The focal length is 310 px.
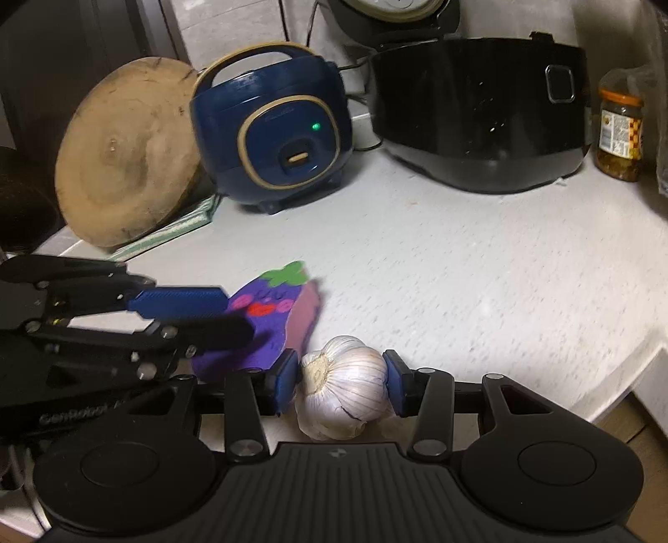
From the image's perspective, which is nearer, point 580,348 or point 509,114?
point 580,348

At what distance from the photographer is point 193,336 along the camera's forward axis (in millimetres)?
125

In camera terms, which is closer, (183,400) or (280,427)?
(183,400)

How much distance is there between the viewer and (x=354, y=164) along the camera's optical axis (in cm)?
48.0

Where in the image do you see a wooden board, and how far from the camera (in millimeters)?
(125, 155), 424 millimeters

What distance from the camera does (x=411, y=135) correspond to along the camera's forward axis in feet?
1.107

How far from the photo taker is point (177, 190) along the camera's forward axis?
0.459 m

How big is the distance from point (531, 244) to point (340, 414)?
0.211m

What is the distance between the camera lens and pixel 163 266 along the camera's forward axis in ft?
1.252

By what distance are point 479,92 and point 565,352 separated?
235 mm

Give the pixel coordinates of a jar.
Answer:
[620, 134]

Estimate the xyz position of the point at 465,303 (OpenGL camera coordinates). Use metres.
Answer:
(0.086, -0.015, -0.197)

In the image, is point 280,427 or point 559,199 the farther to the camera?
point 559,199

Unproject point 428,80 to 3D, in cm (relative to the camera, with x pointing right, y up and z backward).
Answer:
(9.3, 20.7, -26.2)

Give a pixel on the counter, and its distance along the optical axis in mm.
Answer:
(480,267), 220 mm

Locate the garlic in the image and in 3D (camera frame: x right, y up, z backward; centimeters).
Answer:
(345,391), at (0.3, -4.2, -11.4)

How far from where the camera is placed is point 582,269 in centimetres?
18.4

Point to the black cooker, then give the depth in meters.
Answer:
(480, 113), 0.243 meters

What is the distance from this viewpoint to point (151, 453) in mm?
48

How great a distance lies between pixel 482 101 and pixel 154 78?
509mm

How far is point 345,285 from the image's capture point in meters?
0.245

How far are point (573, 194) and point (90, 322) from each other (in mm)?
626
